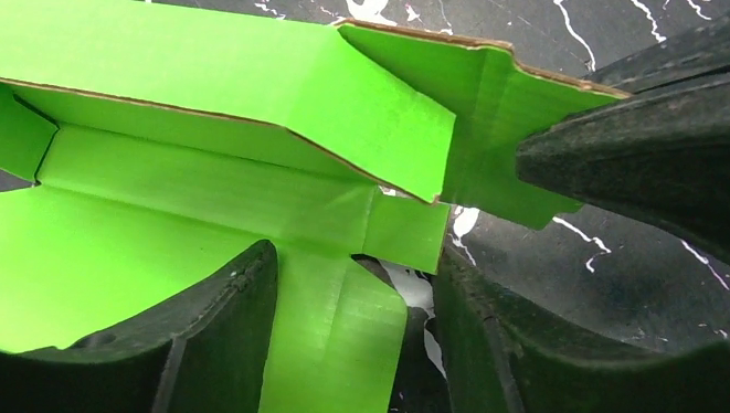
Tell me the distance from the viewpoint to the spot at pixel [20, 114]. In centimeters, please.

about 15.3 centimeters

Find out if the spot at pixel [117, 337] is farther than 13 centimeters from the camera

no

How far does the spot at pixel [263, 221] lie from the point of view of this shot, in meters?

about 0.158 meters

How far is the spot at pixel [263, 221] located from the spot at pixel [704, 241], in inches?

about 4.7 inches

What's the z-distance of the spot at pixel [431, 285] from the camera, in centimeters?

about 16.0 centimeters

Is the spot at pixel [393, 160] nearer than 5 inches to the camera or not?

yes

